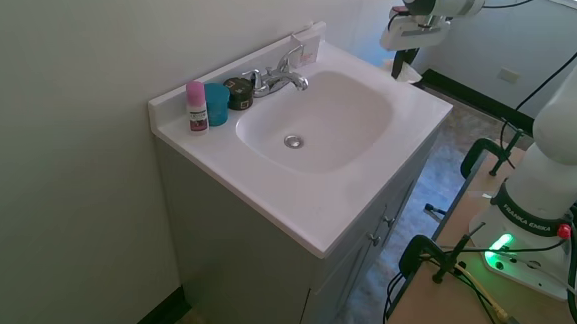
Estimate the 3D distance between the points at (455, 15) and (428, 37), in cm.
16.7
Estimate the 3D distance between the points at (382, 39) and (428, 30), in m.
0.128
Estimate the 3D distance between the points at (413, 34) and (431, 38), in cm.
7.5
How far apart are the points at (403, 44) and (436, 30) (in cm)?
10.7
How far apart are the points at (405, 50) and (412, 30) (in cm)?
6.0
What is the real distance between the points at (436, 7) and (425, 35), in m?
0.198
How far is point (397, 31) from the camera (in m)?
0.907
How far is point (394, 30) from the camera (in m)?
0.903
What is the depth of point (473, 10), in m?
0.804
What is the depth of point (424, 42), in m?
0.988
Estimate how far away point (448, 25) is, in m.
0.981
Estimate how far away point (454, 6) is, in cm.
78.3
